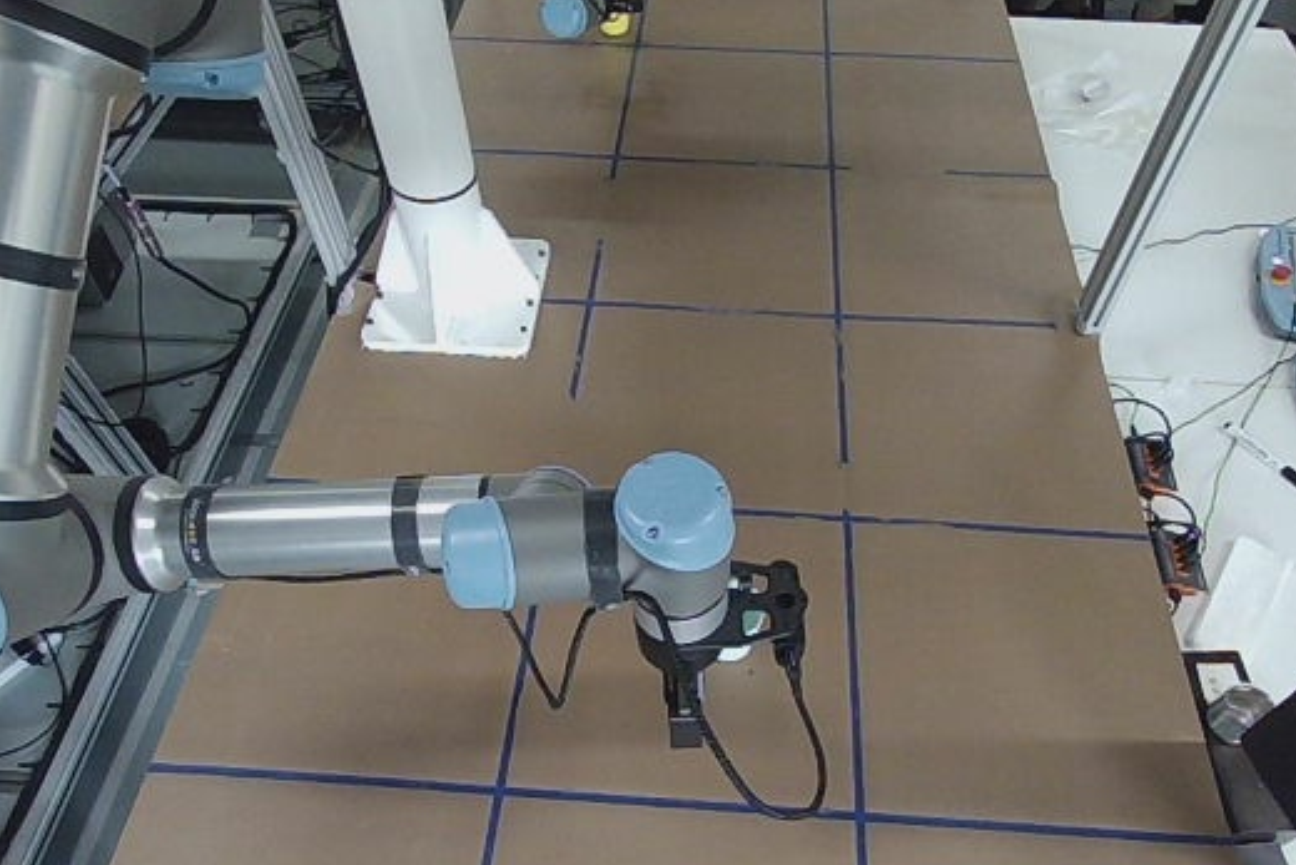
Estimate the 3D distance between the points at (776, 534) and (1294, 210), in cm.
137.1
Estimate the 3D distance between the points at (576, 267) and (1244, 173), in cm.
139.1
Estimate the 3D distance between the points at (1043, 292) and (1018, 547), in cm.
52.1
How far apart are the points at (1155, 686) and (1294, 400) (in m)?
0.718
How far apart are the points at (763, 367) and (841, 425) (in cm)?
15.5
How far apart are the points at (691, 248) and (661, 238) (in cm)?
5.8
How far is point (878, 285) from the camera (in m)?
1.511
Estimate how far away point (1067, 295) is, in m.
1.483
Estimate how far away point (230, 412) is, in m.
2.323
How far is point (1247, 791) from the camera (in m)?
1.051
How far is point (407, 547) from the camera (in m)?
0.725
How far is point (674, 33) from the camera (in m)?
1.971
